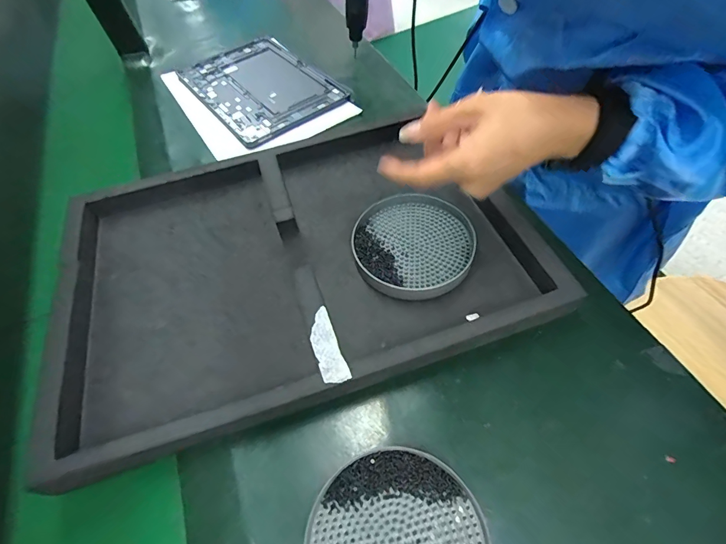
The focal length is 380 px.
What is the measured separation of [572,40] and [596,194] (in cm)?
17.8

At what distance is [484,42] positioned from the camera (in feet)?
1.30

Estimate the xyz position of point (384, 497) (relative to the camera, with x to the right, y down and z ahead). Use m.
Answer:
(0.015, 0.154, 0.262)

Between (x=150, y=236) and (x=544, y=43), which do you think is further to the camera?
(x=150, y=236)

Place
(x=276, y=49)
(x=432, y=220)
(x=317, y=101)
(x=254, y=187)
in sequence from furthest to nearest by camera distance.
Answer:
1. (x=276, y=49)
2. (x=317, y=101)
3. (x=254, y=187)
4. (x=432, y=220)

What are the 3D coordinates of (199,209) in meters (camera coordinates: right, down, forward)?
(-0.180, -0.069, 0.424)

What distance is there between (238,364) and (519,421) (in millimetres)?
233

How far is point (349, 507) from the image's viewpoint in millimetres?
260

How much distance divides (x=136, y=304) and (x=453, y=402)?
0.30 meters

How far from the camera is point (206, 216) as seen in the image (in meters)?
0.42

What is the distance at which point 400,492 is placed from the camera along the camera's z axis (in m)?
0.26

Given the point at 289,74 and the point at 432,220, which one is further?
the point at 289,74

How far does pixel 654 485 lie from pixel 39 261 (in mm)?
589

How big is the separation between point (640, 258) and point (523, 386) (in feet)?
0.96

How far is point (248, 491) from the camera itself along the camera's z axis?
0.28 metres

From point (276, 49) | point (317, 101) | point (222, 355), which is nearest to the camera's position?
point (222, 355)

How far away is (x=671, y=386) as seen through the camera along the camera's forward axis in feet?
0.98

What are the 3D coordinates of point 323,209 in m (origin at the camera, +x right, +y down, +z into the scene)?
(-0.042, -0.068, 0.416)

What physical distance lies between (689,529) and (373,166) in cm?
40.5

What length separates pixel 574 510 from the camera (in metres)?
0.26

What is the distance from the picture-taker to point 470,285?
35.1 cm

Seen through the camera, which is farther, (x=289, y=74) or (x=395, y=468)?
(x=289, y=74)

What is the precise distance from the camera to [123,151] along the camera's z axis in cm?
74.6
